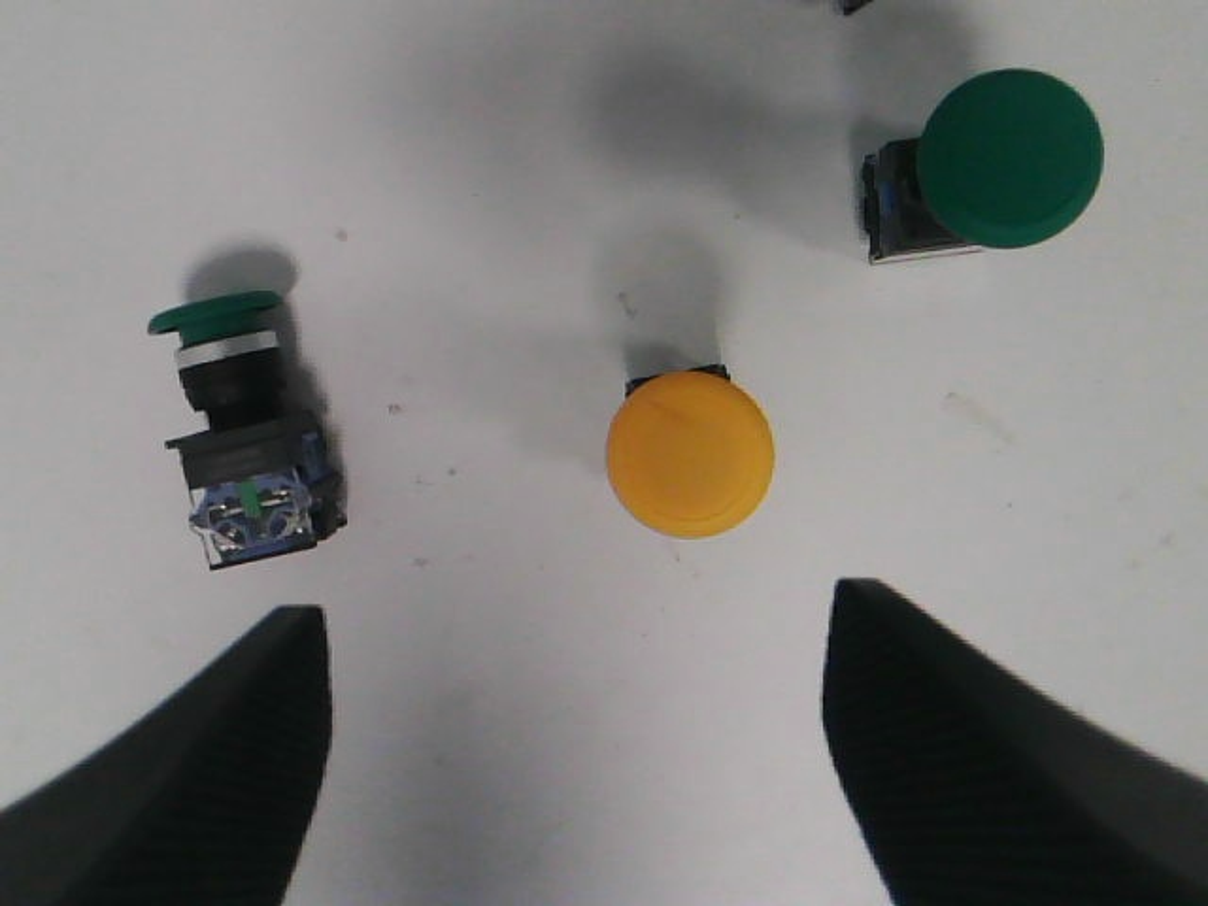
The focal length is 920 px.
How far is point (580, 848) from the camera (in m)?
0.291
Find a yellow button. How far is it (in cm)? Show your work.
Location: (689, 438)
Endpoints: (608, 454), (772, 454)
Apparent span = 772 - 608 = 164 px
Physical span ~ 3.7 cm
Depth = focal length * physical span / apparent span = 920 * 3.7 / 164 = 20.8 cm
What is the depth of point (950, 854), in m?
0.087
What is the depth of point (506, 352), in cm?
28.7
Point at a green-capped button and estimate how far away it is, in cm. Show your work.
Location: (1012, 142)
Endpoints: (1010, 70), (1010, 246)
Apparent span = 246 - 70 = 176 px
Physical span ~ 3.8 cm
Depth = focal length * physical span / apparent span = 920 * 3.8 / 176 = 19.9 cm
